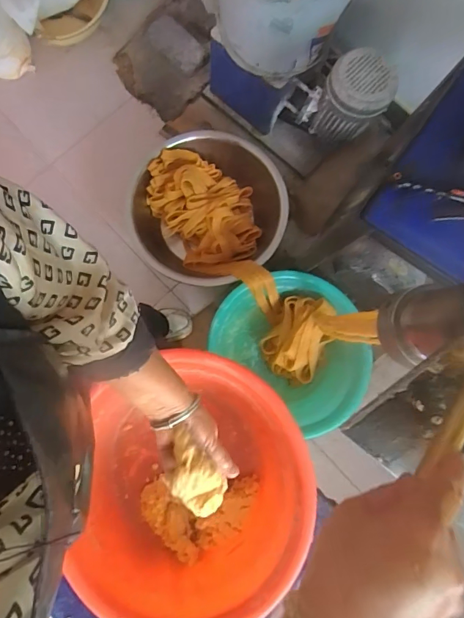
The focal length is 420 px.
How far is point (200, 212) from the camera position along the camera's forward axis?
1232mm

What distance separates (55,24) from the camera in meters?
1.28

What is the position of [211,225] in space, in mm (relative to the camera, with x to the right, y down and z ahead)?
(-64, -258, 1251)

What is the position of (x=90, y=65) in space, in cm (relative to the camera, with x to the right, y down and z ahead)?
(-48.7, -84.1, 131.9)

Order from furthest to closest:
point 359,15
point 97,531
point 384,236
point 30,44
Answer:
point 30,44 → point 359,15 → point 97,531 → point 384,236

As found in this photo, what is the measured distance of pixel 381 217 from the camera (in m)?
0.69

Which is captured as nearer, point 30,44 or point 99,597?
point 99,597

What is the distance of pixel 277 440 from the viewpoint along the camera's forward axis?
799 mm

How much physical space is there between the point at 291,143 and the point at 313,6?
516 mm

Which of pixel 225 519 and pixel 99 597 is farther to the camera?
pixel 225 519

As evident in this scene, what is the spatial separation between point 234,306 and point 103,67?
3.094 feet

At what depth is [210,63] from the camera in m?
1.27

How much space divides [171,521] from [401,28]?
1.32 metres

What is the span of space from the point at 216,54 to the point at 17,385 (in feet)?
4.23

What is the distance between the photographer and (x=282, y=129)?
1.26 meters

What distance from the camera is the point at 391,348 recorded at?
21.40 inches

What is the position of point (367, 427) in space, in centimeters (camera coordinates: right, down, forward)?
(10.9, 9.3, 37.3)

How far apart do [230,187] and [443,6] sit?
0.71 m

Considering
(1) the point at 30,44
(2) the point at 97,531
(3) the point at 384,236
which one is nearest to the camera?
(3) the point at 384,236

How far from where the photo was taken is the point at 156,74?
52.27 inches

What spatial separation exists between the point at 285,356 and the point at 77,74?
1155 mm

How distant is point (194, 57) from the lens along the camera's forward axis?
1.30m

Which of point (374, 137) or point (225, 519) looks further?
point (374, 137)
